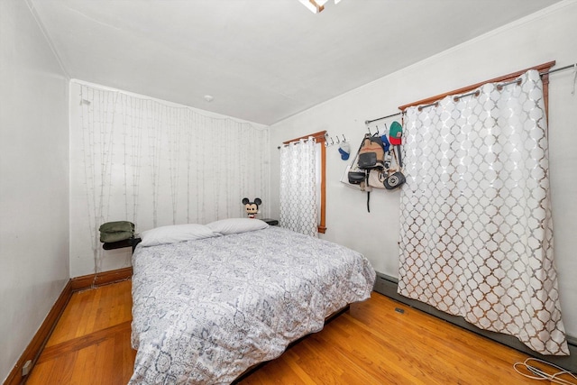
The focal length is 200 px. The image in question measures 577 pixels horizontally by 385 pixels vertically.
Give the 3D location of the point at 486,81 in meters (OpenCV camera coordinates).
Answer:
(1.67, -0.93, 1.68)

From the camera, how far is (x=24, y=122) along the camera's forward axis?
137 cm

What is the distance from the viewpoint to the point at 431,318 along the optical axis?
6.33 feet

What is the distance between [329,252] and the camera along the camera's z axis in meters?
1.95

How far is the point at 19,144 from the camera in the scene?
1296 millimetres

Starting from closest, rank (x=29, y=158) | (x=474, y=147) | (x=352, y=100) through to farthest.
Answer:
(x=29, y=158)
(x=474, y=147)
(x=352, y=100)

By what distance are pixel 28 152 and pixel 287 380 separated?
7.75 feet

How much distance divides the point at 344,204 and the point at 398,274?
3.42 feet

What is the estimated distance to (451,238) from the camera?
1837 mm

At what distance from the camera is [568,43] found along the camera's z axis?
1.40m

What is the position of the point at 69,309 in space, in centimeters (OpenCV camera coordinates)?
(-221, 118, 202)

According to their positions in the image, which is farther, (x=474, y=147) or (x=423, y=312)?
(x=423, y=312)

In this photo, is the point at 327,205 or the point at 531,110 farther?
the point at 327,205

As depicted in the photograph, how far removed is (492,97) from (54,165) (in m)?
3.93

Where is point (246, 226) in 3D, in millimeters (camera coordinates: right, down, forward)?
(-605, 495, 2885)

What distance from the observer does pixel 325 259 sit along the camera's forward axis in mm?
1769

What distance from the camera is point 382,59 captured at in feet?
6.72

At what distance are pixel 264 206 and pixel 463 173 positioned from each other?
3.16 m

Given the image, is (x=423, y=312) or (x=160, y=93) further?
(x=160, y=93)

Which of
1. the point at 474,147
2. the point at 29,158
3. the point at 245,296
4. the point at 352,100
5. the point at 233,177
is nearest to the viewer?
the point at 245,296

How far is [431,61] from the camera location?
2.01 metres

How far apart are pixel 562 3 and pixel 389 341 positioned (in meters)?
2.78

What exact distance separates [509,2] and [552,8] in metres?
0.33
